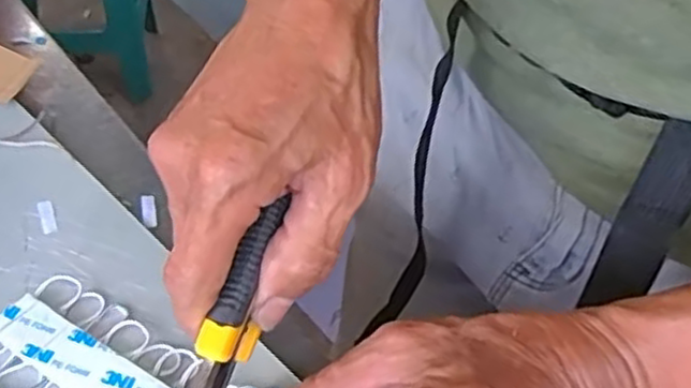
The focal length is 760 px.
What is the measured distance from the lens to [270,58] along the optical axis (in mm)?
267

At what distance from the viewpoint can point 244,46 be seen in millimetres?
275

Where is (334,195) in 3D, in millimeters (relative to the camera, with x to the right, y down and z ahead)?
(-5, 1, 272)

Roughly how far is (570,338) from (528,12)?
127 millimetres

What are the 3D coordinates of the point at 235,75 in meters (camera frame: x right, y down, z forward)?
(-0.040, -0.042, 0.267)

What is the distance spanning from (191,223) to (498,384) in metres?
0.112

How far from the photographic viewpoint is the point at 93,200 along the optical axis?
1.265ft

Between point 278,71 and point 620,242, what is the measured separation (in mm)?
174

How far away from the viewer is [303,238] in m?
0.273

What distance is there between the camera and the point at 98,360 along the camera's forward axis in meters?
0.306

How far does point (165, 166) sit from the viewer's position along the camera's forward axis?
0.869 feet

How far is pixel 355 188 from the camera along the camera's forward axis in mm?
272

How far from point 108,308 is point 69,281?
25 millimetres

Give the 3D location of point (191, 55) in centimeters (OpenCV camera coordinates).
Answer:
(-40.6, -36.2, 194.6)

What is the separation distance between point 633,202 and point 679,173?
0.97 inches

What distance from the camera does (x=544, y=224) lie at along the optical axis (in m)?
0.482

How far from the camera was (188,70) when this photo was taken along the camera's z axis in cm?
193.5
